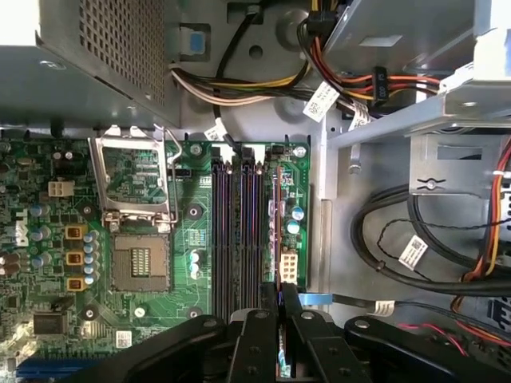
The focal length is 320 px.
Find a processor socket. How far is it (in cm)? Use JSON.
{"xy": [141, 262], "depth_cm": 22.3}
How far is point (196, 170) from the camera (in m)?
0.221
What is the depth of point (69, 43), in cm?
8.7
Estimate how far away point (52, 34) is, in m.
0.080
